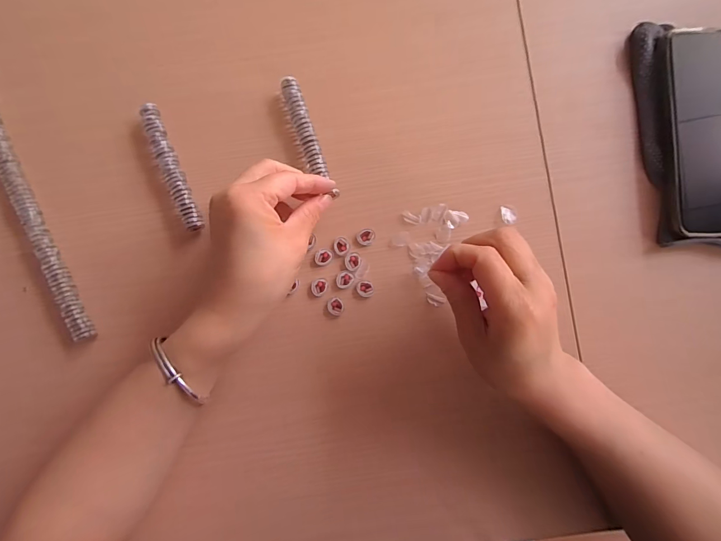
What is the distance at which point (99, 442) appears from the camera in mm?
234

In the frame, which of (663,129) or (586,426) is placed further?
(663,129)

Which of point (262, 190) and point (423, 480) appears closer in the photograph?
point (262, 190)

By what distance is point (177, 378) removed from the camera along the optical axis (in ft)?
0.776

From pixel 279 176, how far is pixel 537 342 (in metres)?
0.189

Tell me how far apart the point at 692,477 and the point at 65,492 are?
392mm

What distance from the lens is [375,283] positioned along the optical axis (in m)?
0.302

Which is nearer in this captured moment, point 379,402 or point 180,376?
point 180,376

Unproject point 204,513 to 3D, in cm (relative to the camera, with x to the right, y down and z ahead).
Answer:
(-12.4, 19.3, 29.5)

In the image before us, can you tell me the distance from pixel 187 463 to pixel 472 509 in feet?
0.730

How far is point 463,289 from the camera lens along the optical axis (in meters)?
0.236

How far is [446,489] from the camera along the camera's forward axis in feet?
0.963

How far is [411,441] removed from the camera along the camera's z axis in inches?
11.85

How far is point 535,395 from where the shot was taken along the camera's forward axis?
234 millimetres

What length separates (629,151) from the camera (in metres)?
0.305

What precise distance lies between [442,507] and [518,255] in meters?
0.211

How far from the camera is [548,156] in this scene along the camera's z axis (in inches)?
12.05

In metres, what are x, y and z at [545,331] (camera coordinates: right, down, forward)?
(0.108, 0.036, 0.216)

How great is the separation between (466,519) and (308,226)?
0.841 feet

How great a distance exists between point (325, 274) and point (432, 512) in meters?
0.207

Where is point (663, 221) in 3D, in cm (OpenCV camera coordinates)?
(24.1, -3.9, 29.5)
